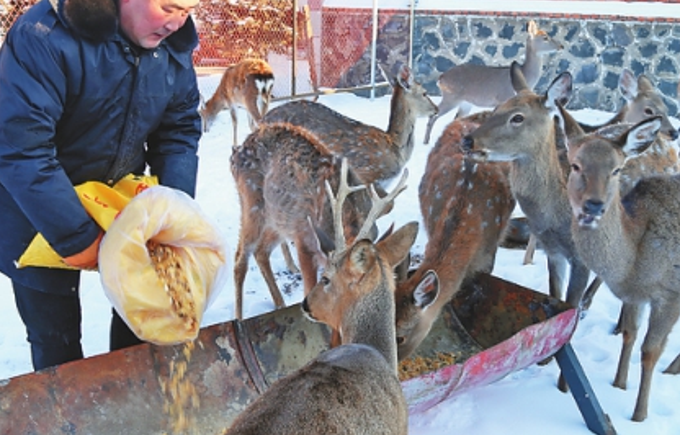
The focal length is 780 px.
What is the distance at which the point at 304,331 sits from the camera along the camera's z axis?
3892 mm

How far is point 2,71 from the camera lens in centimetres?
258

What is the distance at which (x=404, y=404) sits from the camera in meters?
2.63

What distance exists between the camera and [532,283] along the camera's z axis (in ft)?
18.8

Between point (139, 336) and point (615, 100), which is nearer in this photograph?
point (139, 336)

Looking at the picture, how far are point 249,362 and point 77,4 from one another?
1.77m

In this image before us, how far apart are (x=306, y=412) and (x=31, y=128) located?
1.31 meters

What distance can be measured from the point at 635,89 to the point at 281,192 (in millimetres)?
5252

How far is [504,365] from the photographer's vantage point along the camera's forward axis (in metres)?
3.41

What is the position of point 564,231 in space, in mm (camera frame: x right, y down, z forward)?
(1306, 81, 4479)

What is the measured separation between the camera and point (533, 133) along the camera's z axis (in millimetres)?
4483

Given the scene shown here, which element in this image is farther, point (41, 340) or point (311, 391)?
point (41, 340)

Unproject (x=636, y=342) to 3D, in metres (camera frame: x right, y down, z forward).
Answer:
(1.87, 0.79, 4.86)

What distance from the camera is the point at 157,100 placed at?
3021 mm

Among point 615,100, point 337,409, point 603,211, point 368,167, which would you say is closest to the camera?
point 337,409

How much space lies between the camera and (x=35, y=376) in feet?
9.68

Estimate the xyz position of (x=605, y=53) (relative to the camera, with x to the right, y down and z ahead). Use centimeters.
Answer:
(443, -274, 1285)

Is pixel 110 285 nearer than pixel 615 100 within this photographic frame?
Yes

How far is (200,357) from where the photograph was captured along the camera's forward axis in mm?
3480

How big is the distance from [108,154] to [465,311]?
227cm

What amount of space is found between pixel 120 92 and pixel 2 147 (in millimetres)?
476

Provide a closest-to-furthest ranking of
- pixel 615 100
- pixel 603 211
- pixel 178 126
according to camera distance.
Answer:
1. pixel 178 126
2. pixel 603 211
3. pixel 615 100

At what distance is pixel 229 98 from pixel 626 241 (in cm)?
692
